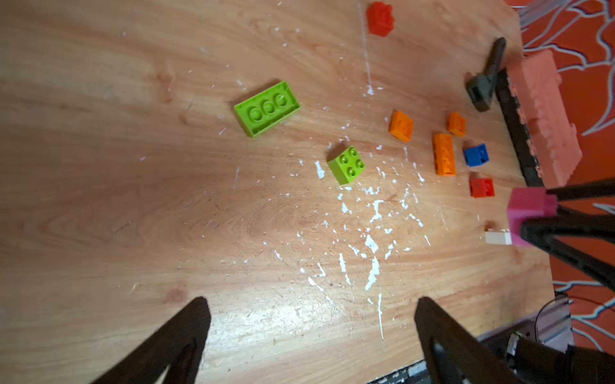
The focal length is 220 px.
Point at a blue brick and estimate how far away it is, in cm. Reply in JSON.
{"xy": [477, 156], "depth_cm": 37.2}
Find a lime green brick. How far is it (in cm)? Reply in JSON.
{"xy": [270, 107], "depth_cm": 22.6}
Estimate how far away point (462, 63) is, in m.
0.42
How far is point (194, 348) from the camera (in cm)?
8.8
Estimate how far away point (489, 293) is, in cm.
37.6
